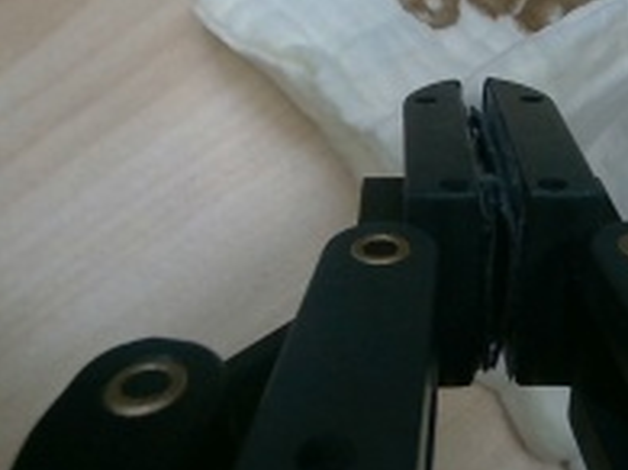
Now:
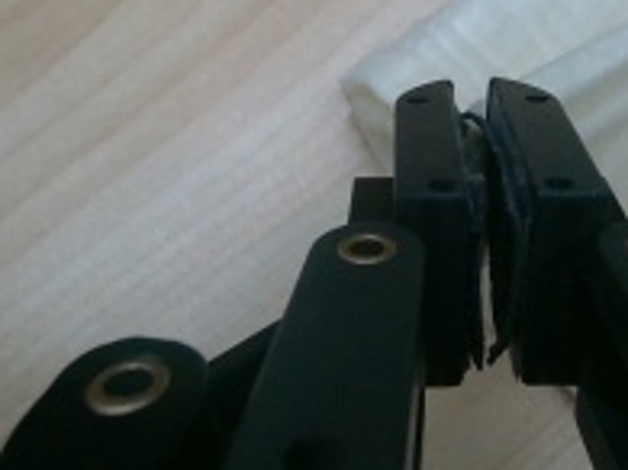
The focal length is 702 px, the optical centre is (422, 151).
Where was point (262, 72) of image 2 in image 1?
[231, 50]
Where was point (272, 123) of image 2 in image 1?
[239, 94]
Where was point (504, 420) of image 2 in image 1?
hidden
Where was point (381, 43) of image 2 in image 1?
[335, 28]
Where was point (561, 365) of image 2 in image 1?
on the gripper
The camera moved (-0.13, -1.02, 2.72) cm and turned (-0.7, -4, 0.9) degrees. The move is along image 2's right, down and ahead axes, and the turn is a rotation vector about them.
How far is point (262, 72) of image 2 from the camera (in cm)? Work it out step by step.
Match in image 1: (231, 50)
Lens distortion: small
Corrected for the turn = (231, 50) rotated by (0.7, 4, -0.9) degrees = (281, 46)
Shift in y = 46 - 72 = -26 px
Pixels from centre = 46 - 151 = -105 px
Depth = (focal length * move down - pixels from centre * move ahead) / shift = (702 * (-1.02) - (-105) * 2.72) / (-26) = (-716.04 - (-285.6)) / (-26) = -430.44 / (-26) = 16.6 cm
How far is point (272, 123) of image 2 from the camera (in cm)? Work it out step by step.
Match in image 1: (239, 94)
Lens distortion: small
Corrected for the turn = (239, 94) rotated by (0.7, 4, -0.9) degrees = (289, 89)
Shift in y = 89 - 123 = -34 px
Pixels from centre = 89 - 151 = -62 px
Depth = (focal length * move down - pixels from centre * move ahead) / shift = (702 * (-1.02) - (-62) * 2.72) / (-34) = (-716.04 - (-168.64)) / (-34) = -547.4 / (-34) = 16.1 cm
